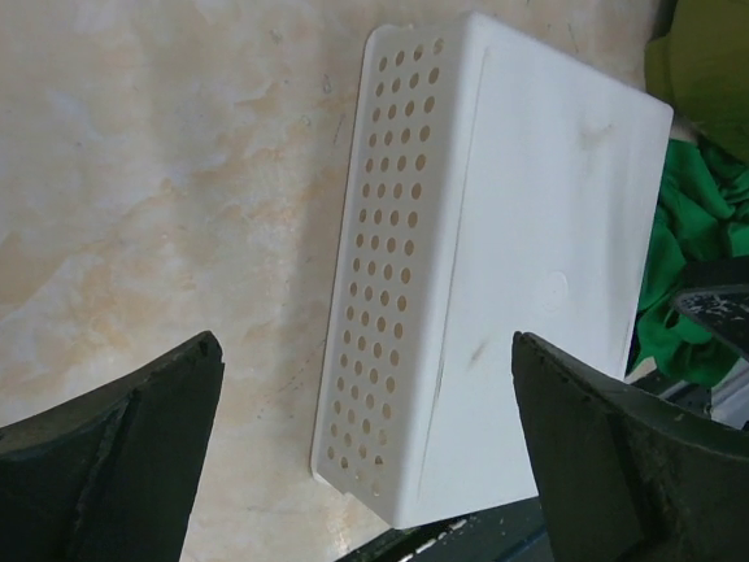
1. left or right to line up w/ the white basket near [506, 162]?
That's right.
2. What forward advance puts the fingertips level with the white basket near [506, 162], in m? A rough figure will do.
Close to 0.14m.
